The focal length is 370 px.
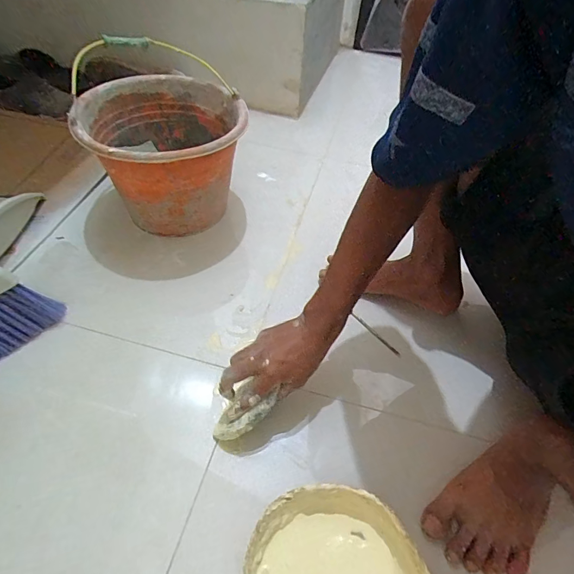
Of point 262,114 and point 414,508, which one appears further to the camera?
point 262,114

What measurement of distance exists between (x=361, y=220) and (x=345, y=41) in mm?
1280

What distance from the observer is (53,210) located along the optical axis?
0.71 m

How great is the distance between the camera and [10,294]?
49.5 centimetres

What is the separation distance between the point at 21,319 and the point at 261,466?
0.39m

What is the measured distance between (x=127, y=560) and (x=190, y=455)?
11.3cm

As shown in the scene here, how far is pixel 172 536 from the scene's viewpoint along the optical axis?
15.43 inches

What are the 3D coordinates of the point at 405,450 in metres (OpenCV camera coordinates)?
(0.151, 0.208, 0.467)

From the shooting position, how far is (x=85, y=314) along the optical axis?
22.30 inches

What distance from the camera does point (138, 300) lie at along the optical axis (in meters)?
0.59

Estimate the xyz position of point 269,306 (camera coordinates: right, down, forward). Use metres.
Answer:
(-0.029, 0.032, 0.594)

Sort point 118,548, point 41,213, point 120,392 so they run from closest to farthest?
1. point 118,548
2. point 120,392
3. point 41,213

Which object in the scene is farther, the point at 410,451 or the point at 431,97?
the point at 410,451

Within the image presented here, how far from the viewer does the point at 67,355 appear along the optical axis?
0.53 metres

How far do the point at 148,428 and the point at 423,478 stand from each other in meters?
0.34

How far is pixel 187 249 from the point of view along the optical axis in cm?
66.8

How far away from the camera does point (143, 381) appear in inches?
19.93

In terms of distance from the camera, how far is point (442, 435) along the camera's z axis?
18.91 inches

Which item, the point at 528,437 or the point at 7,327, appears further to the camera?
the point at 7,327

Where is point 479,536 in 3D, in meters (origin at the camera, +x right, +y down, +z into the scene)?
(0.205, 0.266, 0.390)

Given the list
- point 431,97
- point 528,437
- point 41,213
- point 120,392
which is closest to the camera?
point 431,97

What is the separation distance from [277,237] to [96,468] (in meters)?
0.47

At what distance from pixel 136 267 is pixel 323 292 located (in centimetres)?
35.7
